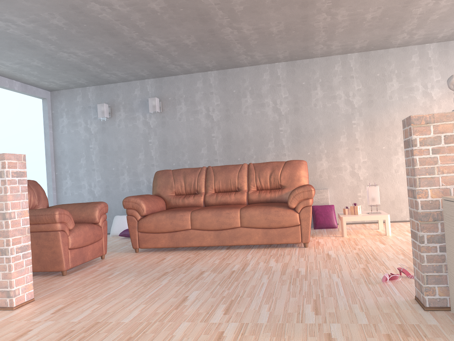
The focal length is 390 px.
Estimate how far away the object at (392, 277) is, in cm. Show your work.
Edge pixels: (381, 279), (401, 276)
Real size ≈ 13.3 cm
Apparent size = √((401 − 381)² + (279 − 276)²) = 20 px
Distance from the camera = focal length × real size ÷ apparent size = 390 × 13.3 ÷ 20 = 259.4 cm
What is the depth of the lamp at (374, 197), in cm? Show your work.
Edge pixels: (374, 184), (376, 213)
Real size ≈ 34.7 cm
Apparent size = √((376 − 374)² + (213 − 184)²) = 29 px
Distance from the camera = focal length × real size ÷ apparent size = 390 × 34.7 ÷ 29 = 466.7 cm
